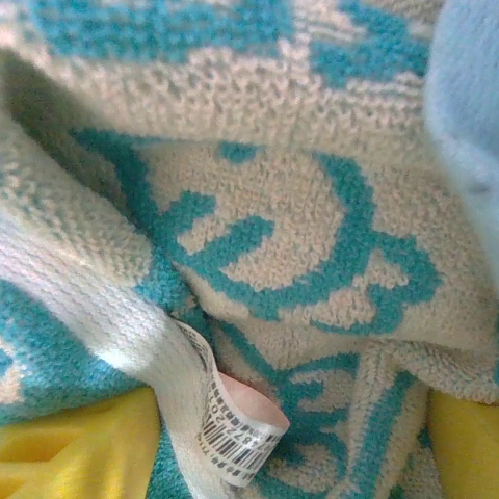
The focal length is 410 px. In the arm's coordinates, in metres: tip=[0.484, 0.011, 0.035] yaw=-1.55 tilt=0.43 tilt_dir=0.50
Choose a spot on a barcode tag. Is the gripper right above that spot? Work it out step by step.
Barcode tag: pixel (237, 426)
Spot straight below the gripper: (293, 403)
Offset right in the picture ≈ -0.009 m
Offset up in the picture ≈ 0.000 m
Picture right, in the arm's axes = (cos(yaw), sin(yaw)) = (cos(-1.55), sin(-1.55)) = (0.021, -1.000)
Picture up, in the arm's axes = (-sin(yaw), cos(yaw)) = (1.000, 0.021)
Move = offset right × picture right + offset up × picture up = -0.009 × (0.021, -1.000) + 0.000 × (1.000, 0.021) = (0.000, 0.009) m
New position = tip + move = (0.484, 0.011) + (0.000, 0.009) = (0.484, 0.020) m
Length of the move = √(0.000² + 0.009²) = 0.009 m
Lined up (within 0.02 m)? 0.009 < 0.02, so yes
